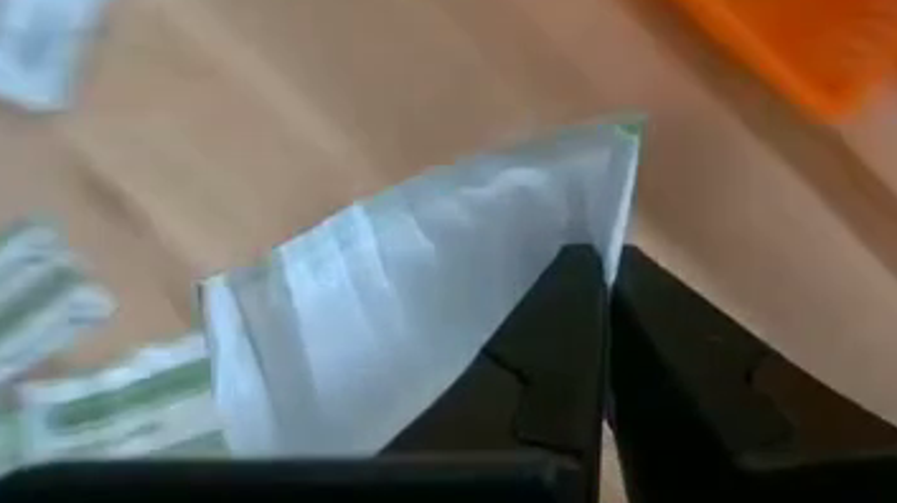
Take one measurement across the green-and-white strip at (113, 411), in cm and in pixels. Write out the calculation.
Actual size: about 4.9 cm
Opposite edges: (24, 427), (212, 394)
Apparent size = sqrt((212 - 24)^2 + (427 - 394)^2) = 191 px
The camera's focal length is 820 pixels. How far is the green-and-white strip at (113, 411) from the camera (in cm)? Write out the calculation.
Distance = focal length * actual size / apparent size = 820 * 4.9 / 191 = 21.0 cm
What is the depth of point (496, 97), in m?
0.233
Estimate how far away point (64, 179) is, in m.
0.222
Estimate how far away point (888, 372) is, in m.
0.244
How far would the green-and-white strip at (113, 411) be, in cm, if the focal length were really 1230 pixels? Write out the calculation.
Distance = focal length * actual size / apparent size = 1230 * 4.9 / 191 = 31.6 cm
